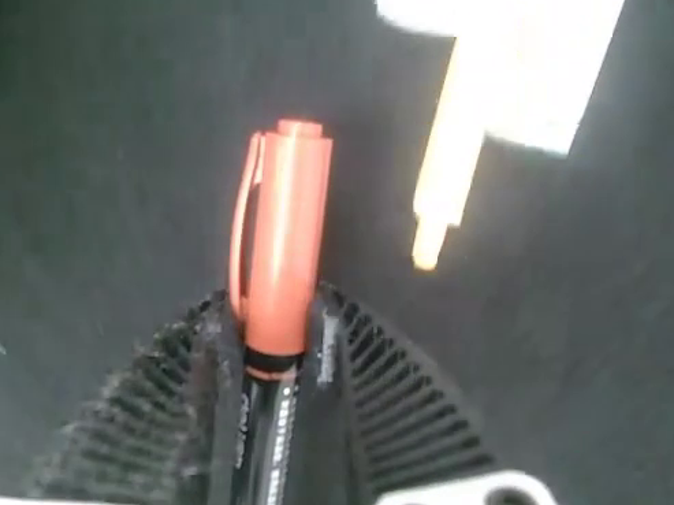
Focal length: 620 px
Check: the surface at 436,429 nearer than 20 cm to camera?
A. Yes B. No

A

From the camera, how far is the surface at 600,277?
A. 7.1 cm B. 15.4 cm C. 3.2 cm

B

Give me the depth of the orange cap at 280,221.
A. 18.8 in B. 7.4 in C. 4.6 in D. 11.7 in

C

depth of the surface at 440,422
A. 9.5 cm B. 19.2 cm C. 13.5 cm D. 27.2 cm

A

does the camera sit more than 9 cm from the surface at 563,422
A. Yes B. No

A

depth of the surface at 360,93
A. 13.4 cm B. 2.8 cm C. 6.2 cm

A

